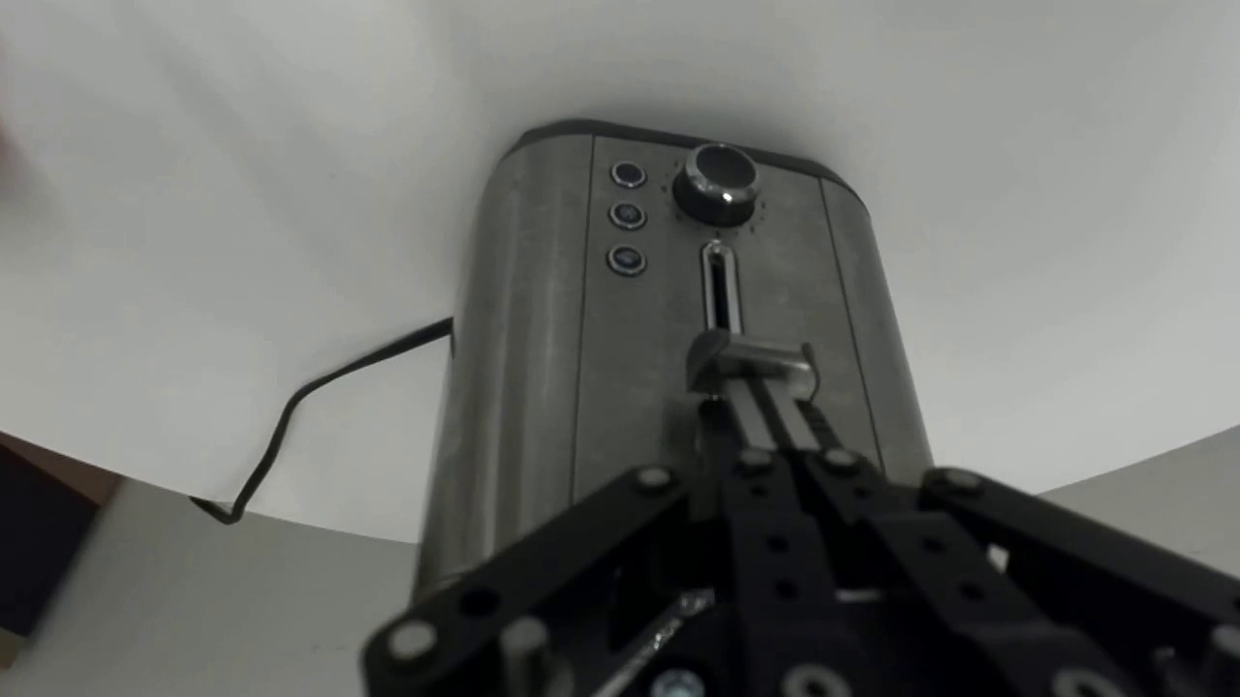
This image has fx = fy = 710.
From the image, the width of the knob is estimated at 0.026 metres.
In this image, the depth of the knob is roughly 0.221 metres.
The camera sees the toaster at a depth of 0.198 metres.
